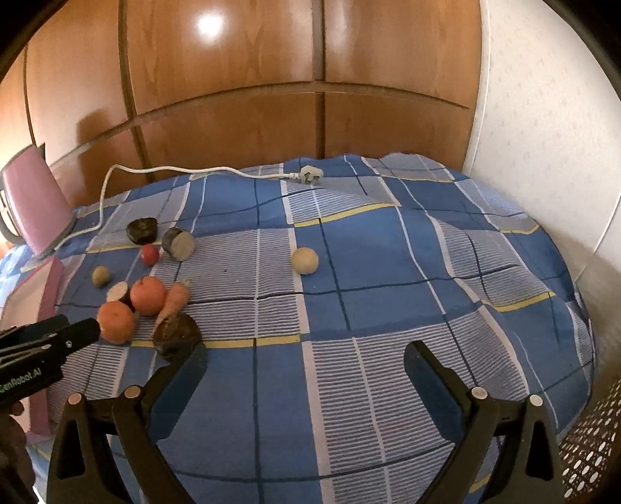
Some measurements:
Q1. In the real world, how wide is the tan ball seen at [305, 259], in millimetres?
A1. 26 millimetres.

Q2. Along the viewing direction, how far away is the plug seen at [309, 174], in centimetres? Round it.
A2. 36 centimetres.

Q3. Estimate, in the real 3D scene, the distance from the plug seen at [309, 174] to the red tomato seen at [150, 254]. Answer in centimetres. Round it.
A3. 26 centimetres.

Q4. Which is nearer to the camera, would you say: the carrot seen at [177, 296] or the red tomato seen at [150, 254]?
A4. The carrot.

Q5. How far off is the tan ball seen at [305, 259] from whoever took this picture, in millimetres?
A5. 230 millimetres.

